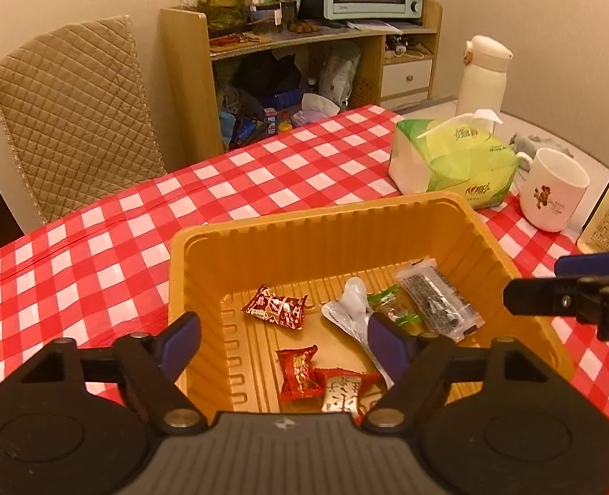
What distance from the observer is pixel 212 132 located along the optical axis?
34.67 inches

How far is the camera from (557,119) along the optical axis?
0.851m

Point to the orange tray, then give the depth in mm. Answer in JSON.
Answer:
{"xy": [392, 213], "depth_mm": 309}

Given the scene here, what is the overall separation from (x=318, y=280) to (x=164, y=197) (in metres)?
0.228

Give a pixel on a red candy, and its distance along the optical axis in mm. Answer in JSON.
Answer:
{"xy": [276, 307], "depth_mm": 291}

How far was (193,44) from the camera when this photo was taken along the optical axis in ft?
2.380

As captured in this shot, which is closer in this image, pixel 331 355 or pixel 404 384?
pixel 404 384

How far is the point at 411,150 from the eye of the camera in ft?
1.224

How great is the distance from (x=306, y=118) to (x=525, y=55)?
78.0 cm

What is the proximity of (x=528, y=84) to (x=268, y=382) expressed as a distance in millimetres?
1177

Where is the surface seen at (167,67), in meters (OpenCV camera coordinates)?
(-0.458, -0.609, 0.998)

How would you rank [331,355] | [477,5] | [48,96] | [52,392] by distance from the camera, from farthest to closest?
1. [477,5]
2. [48,96]
3. [331,355]
4. [52,392]

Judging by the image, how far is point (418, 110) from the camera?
0.602 m

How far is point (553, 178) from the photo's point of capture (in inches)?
12.77

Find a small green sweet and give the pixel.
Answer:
[392, 311]

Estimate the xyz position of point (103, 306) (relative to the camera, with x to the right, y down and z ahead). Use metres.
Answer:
(-0.195, 0.060, 0.297)

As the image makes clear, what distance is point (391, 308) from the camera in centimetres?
29.0

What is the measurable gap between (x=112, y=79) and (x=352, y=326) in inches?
35.30

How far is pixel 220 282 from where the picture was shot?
0.994 feet

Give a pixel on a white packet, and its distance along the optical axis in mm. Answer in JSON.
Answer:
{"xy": [351, 306], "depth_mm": 277}

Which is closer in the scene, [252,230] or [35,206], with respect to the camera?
[252,230]
